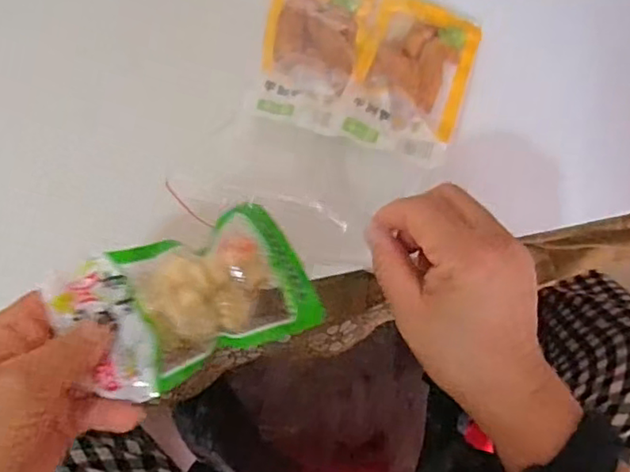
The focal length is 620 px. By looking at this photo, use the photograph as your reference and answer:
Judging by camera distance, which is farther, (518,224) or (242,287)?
(518,224)

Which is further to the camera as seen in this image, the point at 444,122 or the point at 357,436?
the point at 357,436

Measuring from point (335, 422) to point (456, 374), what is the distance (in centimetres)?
42.1

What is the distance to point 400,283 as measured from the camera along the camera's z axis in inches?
12.91

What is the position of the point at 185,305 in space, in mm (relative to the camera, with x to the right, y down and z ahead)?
(-64, 34, 306)

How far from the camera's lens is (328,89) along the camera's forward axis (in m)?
0.45

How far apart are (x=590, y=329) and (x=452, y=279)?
0.38 meters

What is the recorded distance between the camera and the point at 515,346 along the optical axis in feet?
1.01

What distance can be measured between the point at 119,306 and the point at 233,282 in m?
0.06

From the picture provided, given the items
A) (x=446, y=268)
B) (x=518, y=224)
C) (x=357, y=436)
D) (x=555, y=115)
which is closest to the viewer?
(x=446, y=268)

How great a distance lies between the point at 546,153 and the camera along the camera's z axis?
459 mm

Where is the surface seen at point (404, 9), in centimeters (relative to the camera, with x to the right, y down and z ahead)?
(6.9, -17.5, 47.6)

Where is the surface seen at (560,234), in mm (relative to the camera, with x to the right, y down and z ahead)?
(171, -2, 439)

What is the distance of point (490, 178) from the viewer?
43.3cm

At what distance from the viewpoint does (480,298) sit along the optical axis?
0.30 m

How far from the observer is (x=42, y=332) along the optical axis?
0.974ft

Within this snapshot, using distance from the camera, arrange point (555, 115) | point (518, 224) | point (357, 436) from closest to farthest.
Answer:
point (518, 224) < point (555, 115) < point (357, 436)

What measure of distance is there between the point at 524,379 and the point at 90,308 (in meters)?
0.22

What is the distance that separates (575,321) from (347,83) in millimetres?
376

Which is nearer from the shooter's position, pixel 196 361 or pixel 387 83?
pixel 196 361

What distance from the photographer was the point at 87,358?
11.62 inches

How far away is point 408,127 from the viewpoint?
43.5 centimetres
